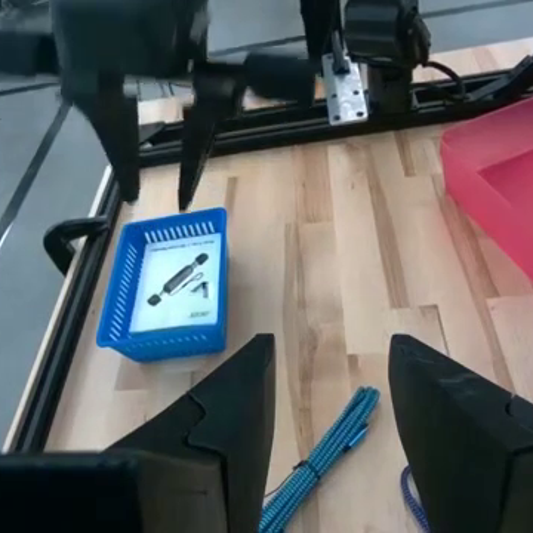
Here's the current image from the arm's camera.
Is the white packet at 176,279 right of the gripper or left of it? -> Left, that's it.
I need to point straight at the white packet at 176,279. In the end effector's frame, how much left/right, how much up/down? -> Shift 127 mm to the left and 119 mm down.
